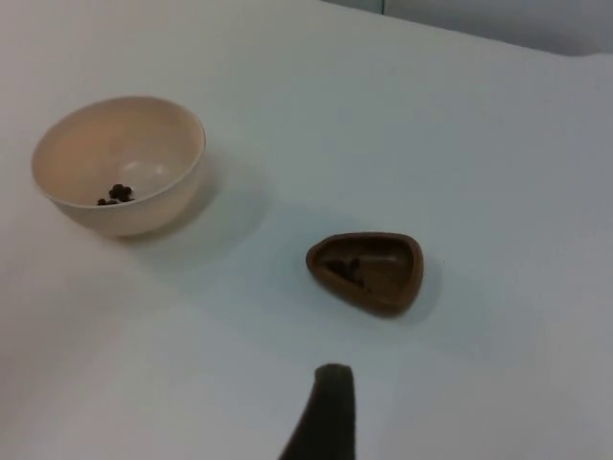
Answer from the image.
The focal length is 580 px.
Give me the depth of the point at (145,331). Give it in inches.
17.8 in or so.
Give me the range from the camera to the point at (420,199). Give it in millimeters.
About 535 mm.
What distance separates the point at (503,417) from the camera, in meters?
0.396 m or so.
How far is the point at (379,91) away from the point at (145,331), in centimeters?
approx 37.1 cm
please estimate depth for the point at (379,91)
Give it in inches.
I'd estimate 25.5 in.
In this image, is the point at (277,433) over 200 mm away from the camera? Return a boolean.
true
